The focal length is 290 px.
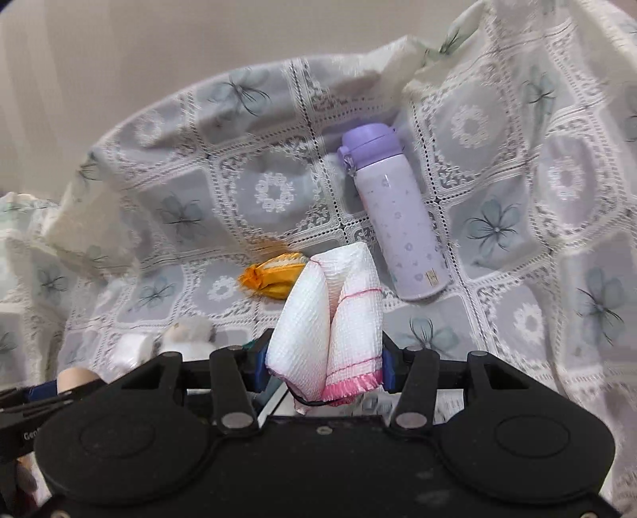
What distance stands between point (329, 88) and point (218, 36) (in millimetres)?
148

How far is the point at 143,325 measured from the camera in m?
0.360

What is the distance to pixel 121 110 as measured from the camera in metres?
0.285

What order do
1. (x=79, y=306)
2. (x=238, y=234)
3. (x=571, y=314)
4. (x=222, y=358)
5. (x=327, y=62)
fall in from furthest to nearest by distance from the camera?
(x=79, y=306), (x=238, y=234), (x=327, y=62), (x=571, y=314), (x=222, y=358)

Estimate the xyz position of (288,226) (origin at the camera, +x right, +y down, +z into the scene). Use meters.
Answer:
(-0.043, -0.043, 0.338)

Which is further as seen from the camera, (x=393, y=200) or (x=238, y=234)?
(x=238, y=234)

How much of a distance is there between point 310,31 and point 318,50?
0.025 metres

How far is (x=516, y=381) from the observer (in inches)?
2.70

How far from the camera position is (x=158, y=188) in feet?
1.014

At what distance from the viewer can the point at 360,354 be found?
112 mm

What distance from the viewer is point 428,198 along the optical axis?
30.6cm

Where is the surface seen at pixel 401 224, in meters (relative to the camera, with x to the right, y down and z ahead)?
(0.075, -0.039, 0.290)

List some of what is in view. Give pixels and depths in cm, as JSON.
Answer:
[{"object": "pink hem", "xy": [354, 387], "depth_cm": 10.7}, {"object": "purple bottle", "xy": [396, 223], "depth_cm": 29.1}]

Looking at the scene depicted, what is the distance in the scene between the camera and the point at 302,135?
300 mm

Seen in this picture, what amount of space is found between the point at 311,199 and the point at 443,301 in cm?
18.4

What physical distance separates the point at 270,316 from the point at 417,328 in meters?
0.167

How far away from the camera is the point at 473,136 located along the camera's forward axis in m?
0.261

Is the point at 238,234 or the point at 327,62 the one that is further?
the point at 238,234
